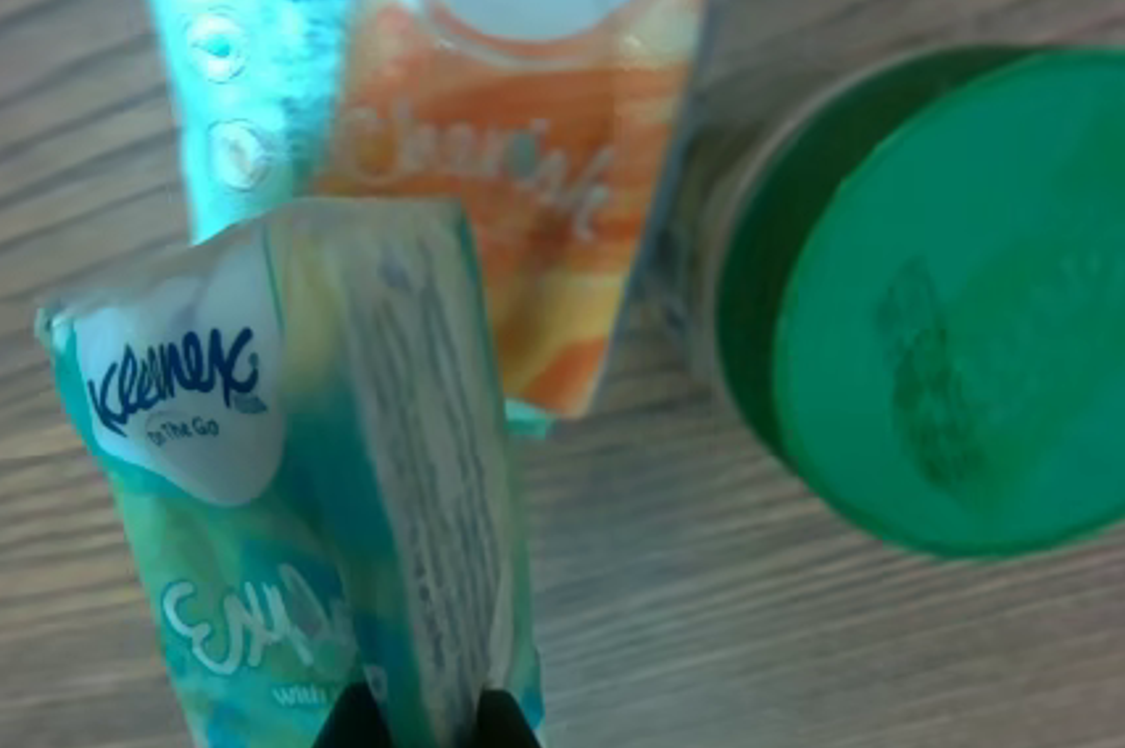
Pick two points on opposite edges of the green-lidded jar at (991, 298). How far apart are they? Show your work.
Actual size ≈ 6.4 cm
Edge pixels: (991, 48), (991, 554)
Apparent size = 554 - 48 = 506 px
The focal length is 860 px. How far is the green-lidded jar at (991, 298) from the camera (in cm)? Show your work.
Distance from the camera = focal length × actual size / apparent size = 860 × 6.4 / 506 = 10.9 cm
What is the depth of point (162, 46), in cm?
16.6
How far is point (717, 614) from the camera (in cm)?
21.8
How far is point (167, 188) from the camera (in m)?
0.177
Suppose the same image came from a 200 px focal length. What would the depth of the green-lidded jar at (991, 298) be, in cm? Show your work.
Distance from the camera = focal length × actual size / apparent size = 200 × 6.4 / 506 = 2.5 cm
